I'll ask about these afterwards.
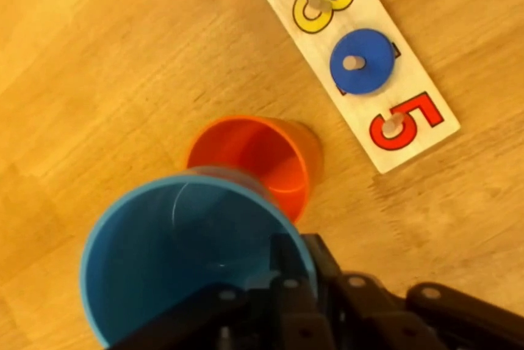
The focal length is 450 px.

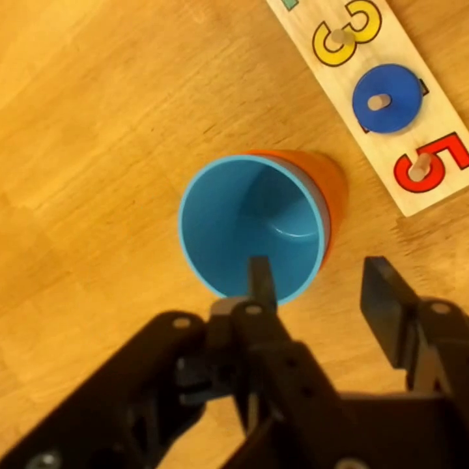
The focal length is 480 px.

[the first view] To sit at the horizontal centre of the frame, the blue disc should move left.
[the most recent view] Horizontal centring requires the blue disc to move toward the left.
